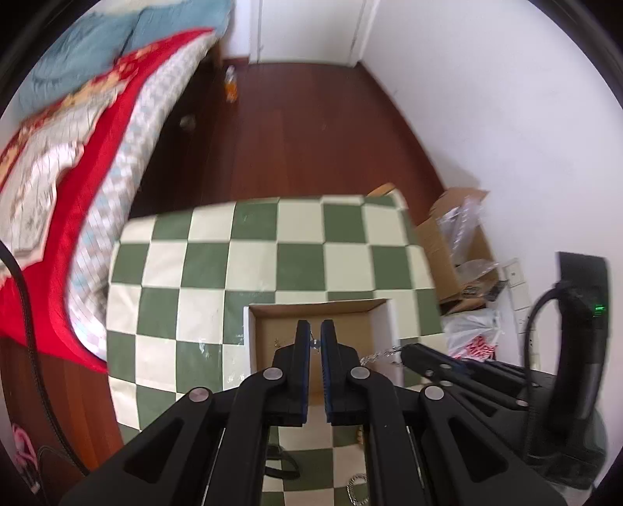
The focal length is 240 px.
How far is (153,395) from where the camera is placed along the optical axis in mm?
258

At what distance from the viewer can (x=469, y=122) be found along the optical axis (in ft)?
2.383

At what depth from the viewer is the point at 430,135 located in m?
1.021

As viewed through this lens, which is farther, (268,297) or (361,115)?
(361,115)

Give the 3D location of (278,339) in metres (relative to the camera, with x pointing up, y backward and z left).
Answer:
(-0.106, -0.320, 0.047)

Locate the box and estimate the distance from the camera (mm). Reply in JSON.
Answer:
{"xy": [384, 323], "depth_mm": 302}

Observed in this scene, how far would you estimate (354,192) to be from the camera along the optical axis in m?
1.006

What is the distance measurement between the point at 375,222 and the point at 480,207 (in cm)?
68.7

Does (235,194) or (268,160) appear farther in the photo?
(268,160)

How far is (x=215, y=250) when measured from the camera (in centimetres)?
35.6

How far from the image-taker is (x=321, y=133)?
113.4 centimetres

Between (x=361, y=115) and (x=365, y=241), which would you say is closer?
(x=365, y=241)

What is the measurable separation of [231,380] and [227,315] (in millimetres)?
95

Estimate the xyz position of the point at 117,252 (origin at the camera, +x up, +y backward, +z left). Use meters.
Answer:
(0.020, -0.326, 0.354)

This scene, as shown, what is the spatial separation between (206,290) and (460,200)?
85.1 centimetres

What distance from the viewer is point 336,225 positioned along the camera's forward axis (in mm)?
401

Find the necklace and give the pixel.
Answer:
[314, 343]

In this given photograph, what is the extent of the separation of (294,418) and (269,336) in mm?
267

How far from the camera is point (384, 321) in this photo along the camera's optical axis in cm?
29.9
